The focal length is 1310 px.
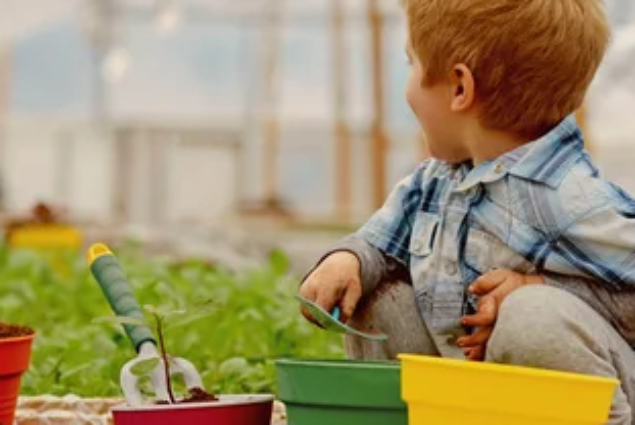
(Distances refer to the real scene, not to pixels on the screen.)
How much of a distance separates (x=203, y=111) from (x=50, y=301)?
19853 millimetres

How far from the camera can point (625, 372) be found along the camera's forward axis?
61.2 inches

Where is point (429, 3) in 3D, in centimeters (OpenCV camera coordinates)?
(14, -26, 162)

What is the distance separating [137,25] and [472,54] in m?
20.7

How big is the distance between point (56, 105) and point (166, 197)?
3256 mm

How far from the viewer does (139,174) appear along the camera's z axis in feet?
71.5

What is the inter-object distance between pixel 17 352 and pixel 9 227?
4.23 metres

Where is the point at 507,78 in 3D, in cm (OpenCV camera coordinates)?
(23, -16, 162)

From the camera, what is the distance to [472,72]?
63.5 inches

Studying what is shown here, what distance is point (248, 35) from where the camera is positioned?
22.4 meters

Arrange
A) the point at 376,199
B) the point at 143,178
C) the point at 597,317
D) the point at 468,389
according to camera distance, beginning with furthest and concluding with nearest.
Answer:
the point at 143,178 → the point at 376,199 → the point at 597,317 → the point at 468,389

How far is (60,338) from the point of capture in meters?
2.52

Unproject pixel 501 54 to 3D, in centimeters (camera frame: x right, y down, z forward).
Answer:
(22, -19, 160)

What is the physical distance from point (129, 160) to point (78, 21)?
2672mm

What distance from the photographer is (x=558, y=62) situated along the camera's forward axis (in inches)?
63.1

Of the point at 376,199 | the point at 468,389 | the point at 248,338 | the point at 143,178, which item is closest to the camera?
the point at 468,389

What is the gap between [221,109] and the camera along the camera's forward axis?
23038mm

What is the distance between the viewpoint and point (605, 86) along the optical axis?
2088cm

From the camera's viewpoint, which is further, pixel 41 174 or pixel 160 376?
pixel 41 174

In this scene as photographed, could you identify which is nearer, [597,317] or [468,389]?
[468,389]

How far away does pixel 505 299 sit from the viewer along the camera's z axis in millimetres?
1519

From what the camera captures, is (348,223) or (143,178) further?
(143,178)

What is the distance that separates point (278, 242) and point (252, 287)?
5.29m
